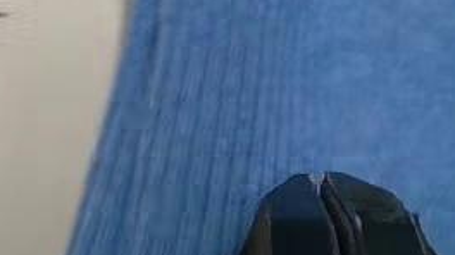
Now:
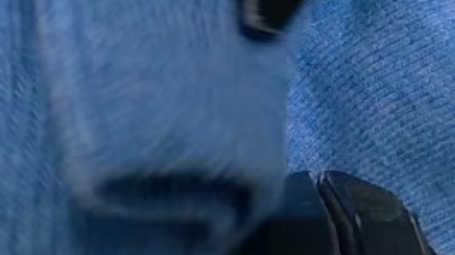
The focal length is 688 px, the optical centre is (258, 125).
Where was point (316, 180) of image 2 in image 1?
on the gripper
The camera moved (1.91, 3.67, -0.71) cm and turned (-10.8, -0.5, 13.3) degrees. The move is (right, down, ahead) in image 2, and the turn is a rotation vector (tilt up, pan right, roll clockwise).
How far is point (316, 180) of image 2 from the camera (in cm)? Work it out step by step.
Match in image 1: it moves with the camera, so can't triangulate
Depth ~ 9.2 cm
